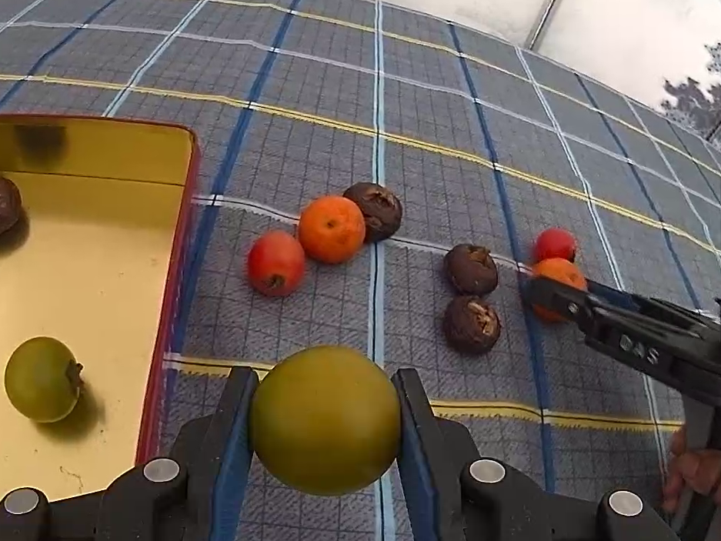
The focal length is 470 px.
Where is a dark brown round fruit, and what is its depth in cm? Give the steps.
Pixel: (471, 321)
Endpoints: (458, 351), (483, 300)
Apparent size = sqrt((483 - 458)^2 + (351 - 300)^2) = 57 px
Real size: about 3.1 cm
Depth = focal length * real size / apparent size = 470 * 3.1 / 57 = 25.6 cm
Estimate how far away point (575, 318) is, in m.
0.236
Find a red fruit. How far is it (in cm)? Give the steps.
Pixel: (274, 262)
Endpoints: (276, 231), (276, 296)
Apparent size = 296 - 231 = 65 px
Real size: about 3.3 cm
Depth = focal length * real size / apparent size = 470 * 3.3 / 65 = 23.9 cm
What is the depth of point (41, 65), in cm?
34.8
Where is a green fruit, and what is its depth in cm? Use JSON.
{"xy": [43, 373], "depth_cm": 16.6}
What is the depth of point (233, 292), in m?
0.248
